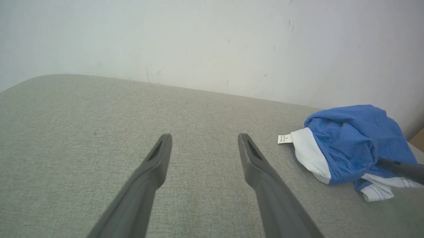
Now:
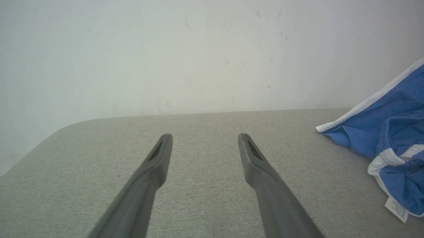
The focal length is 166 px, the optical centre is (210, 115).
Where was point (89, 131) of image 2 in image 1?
[67, 84]
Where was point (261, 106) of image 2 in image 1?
[253, 94]
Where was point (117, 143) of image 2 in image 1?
[97, 101]
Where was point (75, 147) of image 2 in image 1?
[47, 98]
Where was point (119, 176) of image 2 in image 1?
[96, 134]
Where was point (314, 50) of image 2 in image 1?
[316, 48]
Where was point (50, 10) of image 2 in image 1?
out of view
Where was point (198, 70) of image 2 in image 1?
[197, 43]
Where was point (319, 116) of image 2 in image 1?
[308, 112]
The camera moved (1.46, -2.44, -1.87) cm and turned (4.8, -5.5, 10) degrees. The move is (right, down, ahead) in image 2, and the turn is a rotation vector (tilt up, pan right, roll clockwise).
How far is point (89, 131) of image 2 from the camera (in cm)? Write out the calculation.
In image 1: (67, 84)
Lens distortion: too large to triangulate
Estimated depth ≈ 39.1 cm
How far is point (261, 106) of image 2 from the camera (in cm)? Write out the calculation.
In image 1: (253, 94)
Lens distortion: small
Corrected for the turn = (253, 94) rotated by (-4.8, 5.5, -10) degrees = (267, 99)
Disparity in y = 99 − 106 = -7 px, too small to triangulate
Estimated depth ≈ 61.4 cm
